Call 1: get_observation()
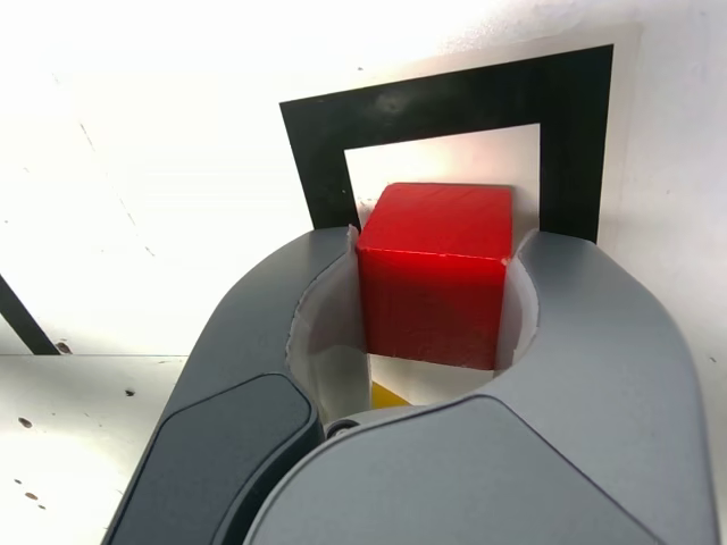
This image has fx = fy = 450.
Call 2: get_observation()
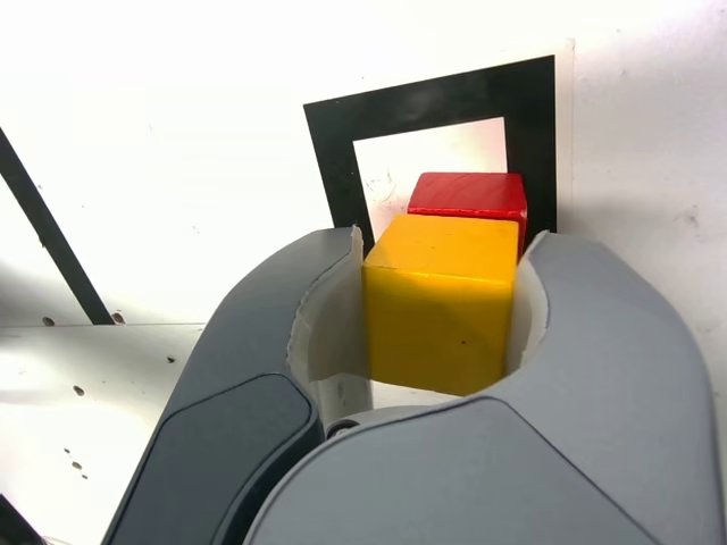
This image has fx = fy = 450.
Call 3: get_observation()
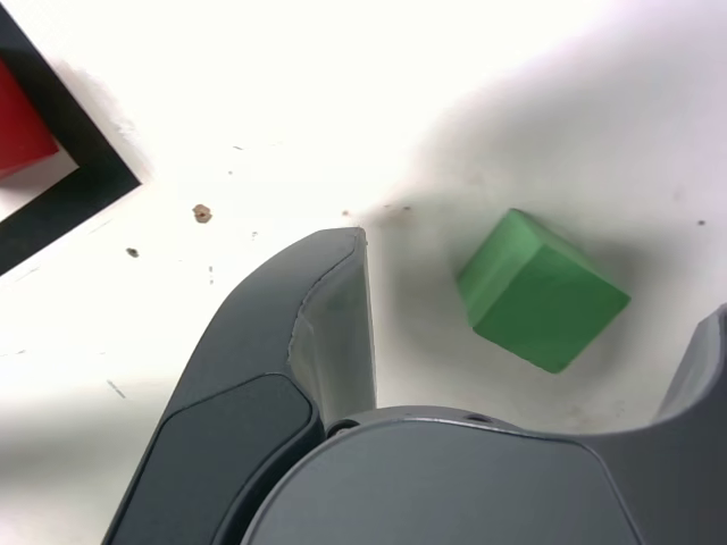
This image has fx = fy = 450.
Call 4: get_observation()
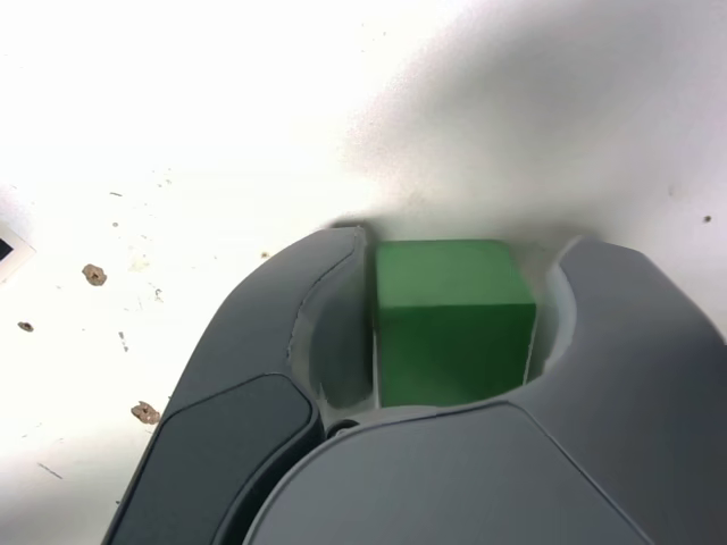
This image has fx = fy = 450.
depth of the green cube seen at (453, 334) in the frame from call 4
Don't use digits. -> one hundred thirteen millimetres
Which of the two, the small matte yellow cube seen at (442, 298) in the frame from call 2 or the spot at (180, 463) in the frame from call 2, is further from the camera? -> the small matte yellow cube seen at (442, 298) in the frame from call 2
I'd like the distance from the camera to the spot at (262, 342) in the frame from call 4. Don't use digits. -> eighty-four millimetres
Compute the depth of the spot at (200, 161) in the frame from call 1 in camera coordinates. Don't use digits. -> one hundred sixty-one millimetres
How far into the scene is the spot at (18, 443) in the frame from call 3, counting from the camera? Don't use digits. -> two hundred forty-eight millimetres
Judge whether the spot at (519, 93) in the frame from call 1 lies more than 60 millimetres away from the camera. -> yes
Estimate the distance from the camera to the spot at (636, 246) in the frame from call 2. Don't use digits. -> one hundred eighty millimetres
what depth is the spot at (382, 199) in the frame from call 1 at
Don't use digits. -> one hundred forty millimetres
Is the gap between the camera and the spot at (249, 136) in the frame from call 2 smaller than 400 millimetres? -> yes
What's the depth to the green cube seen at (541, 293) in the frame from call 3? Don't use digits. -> one hundred forty-eight millimetres
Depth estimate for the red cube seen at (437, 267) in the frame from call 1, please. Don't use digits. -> one hundred sixteen millimetres
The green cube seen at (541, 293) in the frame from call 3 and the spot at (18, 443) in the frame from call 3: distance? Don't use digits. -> two hundred eighty-six millimetres
